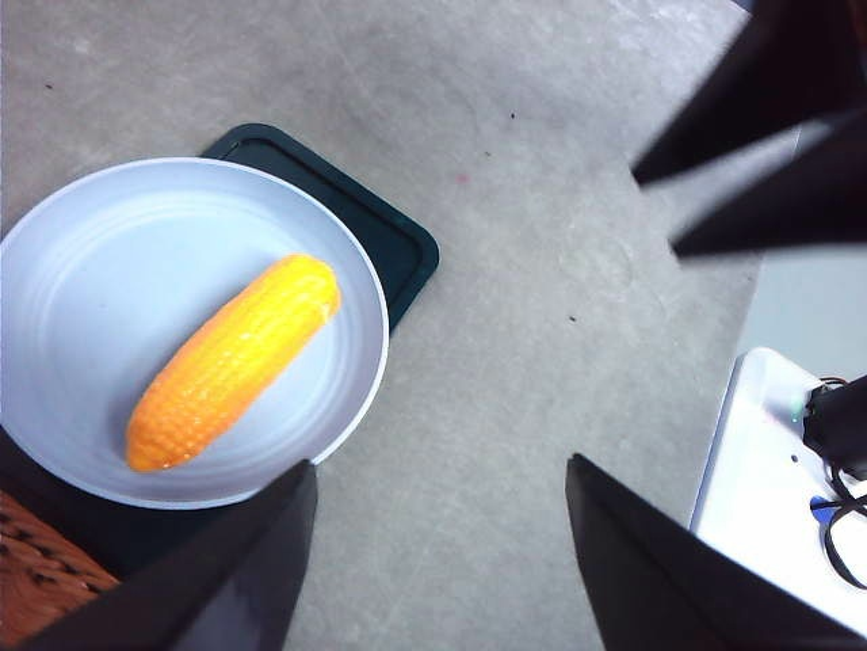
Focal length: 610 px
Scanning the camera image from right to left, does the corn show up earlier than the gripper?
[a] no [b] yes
a
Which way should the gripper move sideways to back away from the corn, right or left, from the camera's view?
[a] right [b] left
a
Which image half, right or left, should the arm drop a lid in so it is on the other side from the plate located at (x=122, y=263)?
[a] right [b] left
a
